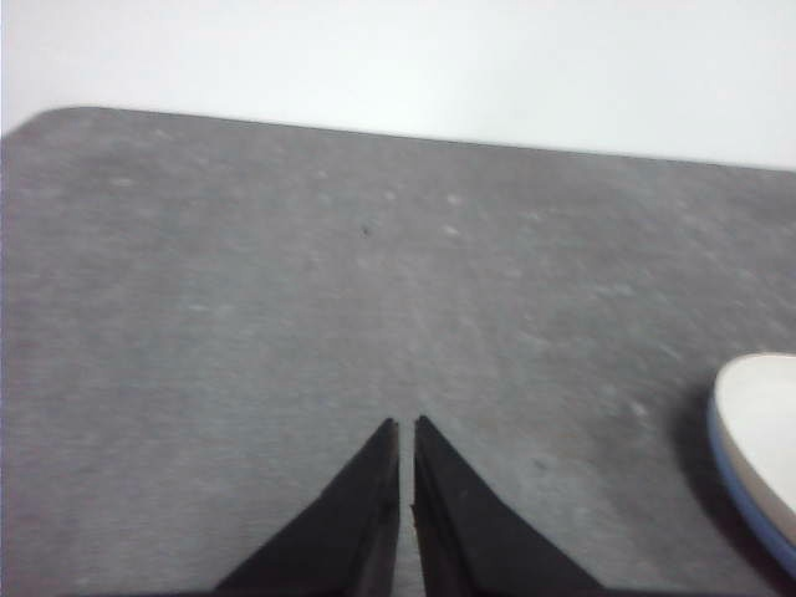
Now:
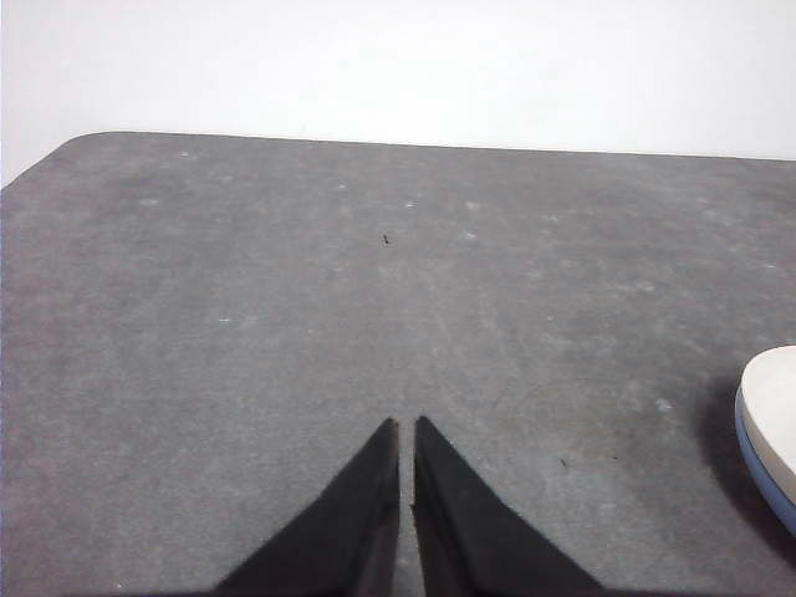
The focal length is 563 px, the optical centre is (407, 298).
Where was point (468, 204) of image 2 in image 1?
[449, 198]
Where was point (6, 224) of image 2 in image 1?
out of view
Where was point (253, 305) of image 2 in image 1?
[228, 293]
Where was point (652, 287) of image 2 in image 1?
[630, 290]
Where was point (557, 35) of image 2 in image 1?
[546, 32]
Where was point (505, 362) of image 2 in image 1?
[484, 361]
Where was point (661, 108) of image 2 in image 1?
[643, 112]
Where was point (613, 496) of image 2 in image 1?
[588, 500]
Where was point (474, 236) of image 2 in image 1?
[455, 231]
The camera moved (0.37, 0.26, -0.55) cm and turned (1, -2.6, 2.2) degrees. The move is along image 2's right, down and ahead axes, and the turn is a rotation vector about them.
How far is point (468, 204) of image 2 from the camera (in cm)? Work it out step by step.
Match in image 1: (449, 198)
Lens distortion: small
Corrected for the turn = (449, 198) rotated by (-1, 2.6, -2.2) degrees = (471, 206)
Disparity in x = 471 − 468 = 3 px, too small to triangulate
Depth by eye ≈ 56.7 cm
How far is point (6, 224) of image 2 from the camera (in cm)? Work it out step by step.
Match in image 1: out of view, so can't triangulate
Depth by eye ≈ 45.7 cm
